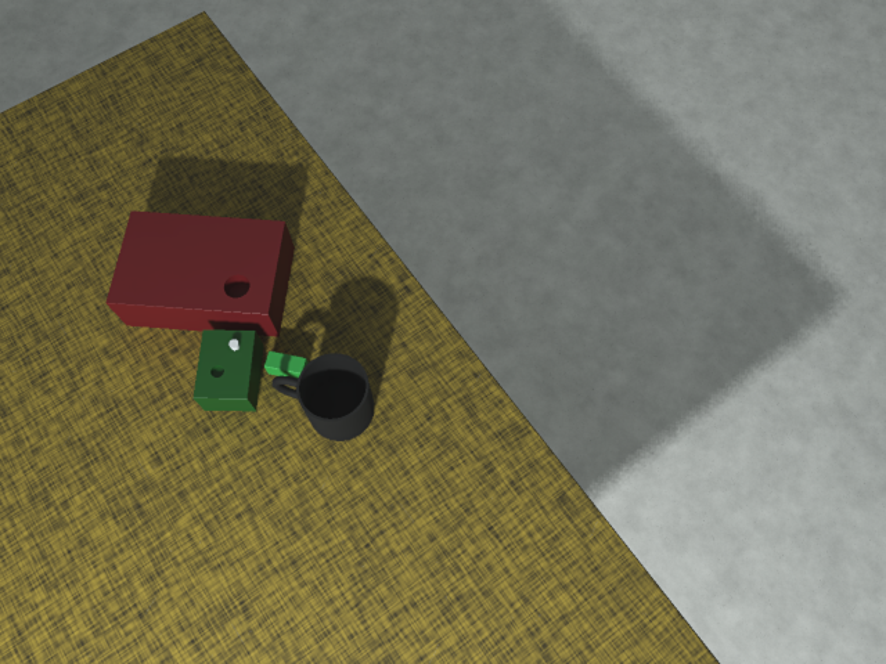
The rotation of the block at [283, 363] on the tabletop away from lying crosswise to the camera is 12 degrees.
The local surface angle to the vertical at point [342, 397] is 90 degrees.
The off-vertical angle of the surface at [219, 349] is 90 degrees.
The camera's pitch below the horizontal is 67 degrees.
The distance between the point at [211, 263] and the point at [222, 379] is 14 cm.
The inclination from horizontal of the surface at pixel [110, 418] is 0 degrees.
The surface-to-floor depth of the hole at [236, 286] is 2 cm.
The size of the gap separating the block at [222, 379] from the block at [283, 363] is 1 cm.
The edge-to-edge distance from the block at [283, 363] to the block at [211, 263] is 3 cm.
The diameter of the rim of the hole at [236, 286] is 3 cm.
